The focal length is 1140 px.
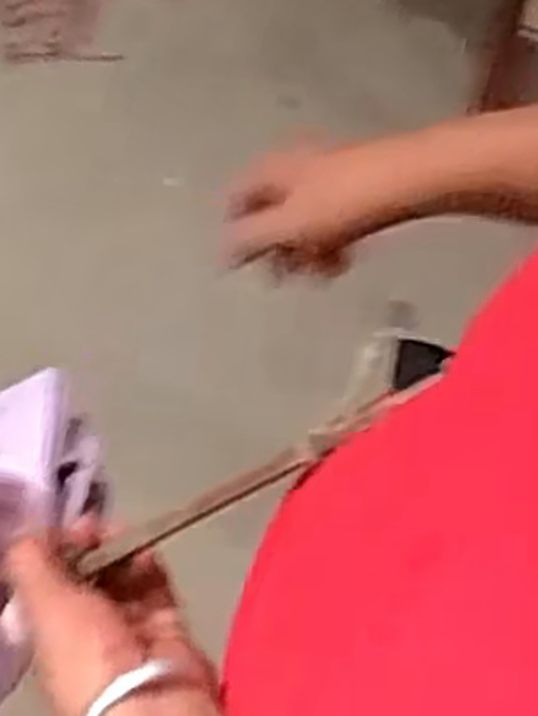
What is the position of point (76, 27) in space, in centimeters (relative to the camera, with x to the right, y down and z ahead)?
(-28.0, -48.4, 162.0)

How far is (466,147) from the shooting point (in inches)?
22.16

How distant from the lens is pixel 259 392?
1563mm

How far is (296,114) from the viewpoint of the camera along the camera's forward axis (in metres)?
1.73

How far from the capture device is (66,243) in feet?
4.82

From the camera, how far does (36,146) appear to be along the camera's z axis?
1.50 meters

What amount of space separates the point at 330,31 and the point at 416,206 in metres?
1.28

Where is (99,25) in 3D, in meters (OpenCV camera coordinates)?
(-0.248, -0.490, 1.631)

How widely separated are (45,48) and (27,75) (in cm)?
7.2

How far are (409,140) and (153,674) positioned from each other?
279 mm

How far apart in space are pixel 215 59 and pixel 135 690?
1.37 meters

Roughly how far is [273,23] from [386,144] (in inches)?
48.57

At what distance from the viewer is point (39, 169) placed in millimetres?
1488

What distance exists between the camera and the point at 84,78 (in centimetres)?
159.9

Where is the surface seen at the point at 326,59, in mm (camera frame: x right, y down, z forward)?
(93, -480, 1818)

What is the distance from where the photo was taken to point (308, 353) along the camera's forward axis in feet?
5.09

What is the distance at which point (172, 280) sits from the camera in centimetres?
150.9
